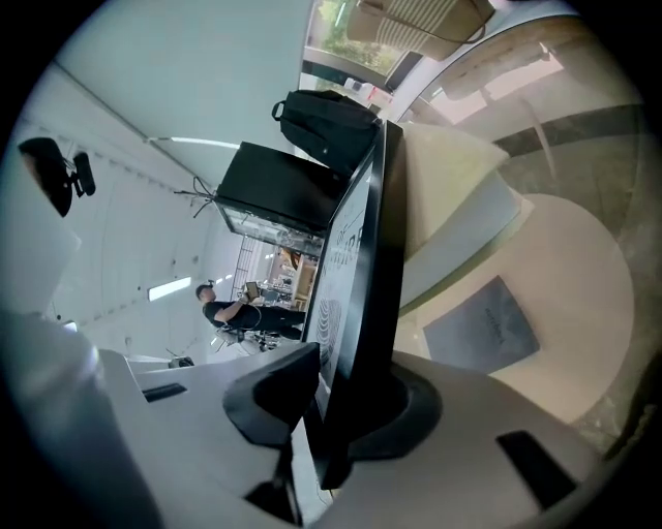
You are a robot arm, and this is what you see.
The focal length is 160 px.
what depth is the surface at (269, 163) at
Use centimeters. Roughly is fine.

77 cm

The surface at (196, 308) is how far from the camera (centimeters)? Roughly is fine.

341 cm

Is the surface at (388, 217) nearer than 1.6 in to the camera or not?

no

